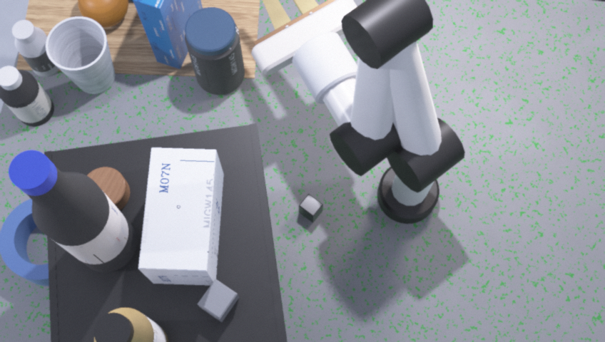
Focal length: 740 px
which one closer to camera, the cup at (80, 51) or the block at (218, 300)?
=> the block
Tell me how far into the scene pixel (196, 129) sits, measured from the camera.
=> 1093 millimeters
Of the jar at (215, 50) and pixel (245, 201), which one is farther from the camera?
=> the jar at (215, 50)
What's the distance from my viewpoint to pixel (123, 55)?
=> 1130 millimeters
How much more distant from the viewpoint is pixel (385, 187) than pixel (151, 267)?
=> 353 millimeters
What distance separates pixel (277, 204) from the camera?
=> 1055 millimeters
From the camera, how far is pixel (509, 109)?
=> 1104 millimeters
